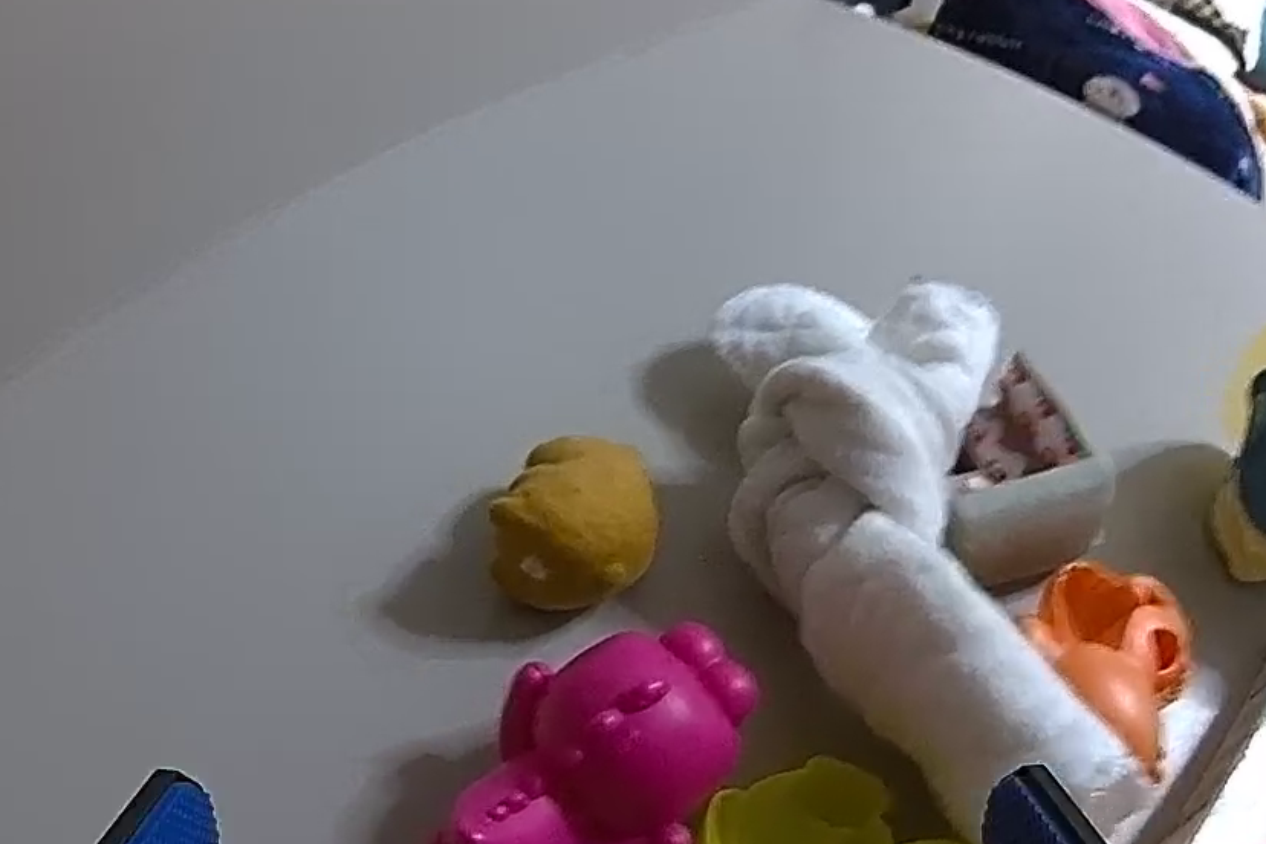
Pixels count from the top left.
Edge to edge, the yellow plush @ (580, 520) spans 3.7 cm.
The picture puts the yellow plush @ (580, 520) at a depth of 20.2 cm.
